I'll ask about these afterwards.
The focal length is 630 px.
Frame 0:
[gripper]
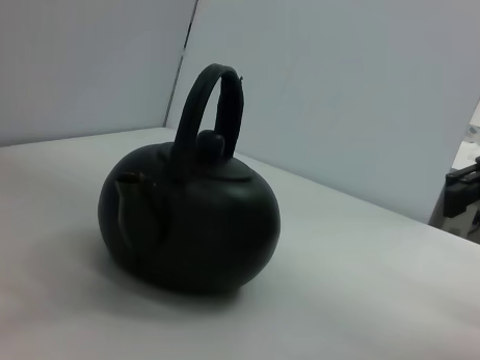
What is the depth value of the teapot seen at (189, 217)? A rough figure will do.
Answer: 0.41 m.
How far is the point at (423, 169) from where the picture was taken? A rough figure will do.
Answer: 0.82 m.
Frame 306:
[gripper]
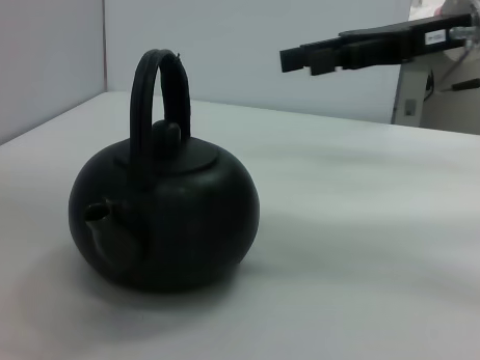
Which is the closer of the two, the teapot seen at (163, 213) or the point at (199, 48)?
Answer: The teapot seen at (163, 213).
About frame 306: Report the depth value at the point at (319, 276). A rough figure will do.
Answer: 0.46 m.
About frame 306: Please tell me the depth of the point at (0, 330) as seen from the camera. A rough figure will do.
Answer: 0.38 m.
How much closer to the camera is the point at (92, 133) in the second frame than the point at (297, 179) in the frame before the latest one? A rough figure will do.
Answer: 0.14 m.
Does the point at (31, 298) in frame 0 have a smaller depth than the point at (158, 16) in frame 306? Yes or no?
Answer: Yes.
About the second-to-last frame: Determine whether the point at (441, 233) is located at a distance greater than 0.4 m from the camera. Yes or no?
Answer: Yes.
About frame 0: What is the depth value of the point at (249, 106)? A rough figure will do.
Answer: 0.89 m.
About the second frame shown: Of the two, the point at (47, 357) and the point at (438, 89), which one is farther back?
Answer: The point at (438, 89).
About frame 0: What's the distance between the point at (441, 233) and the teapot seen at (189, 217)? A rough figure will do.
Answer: 0.49 m.
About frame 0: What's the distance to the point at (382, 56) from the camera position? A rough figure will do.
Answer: 0.81 m.
